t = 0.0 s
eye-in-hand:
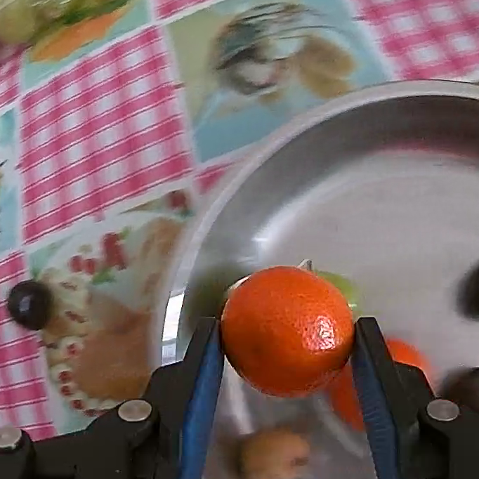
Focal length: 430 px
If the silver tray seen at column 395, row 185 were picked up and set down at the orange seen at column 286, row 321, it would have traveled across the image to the left.
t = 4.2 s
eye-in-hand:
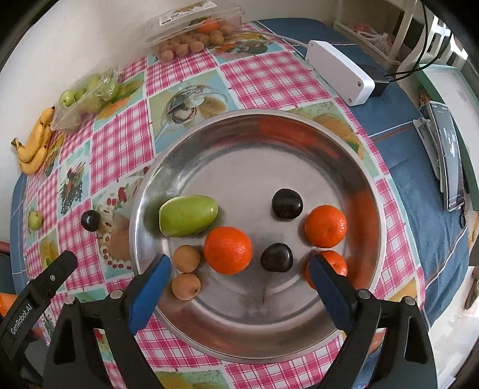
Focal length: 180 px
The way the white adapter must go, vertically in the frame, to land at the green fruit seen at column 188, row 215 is down.
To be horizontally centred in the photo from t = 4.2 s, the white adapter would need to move left.
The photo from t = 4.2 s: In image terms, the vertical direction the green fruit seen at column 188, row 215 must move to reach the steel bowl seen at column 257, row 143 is up.
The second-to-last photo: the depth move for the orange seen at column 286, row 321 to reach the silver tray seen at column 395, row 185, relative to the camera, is farther
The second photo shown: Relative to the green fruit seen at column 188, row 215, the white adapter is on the right in the image.
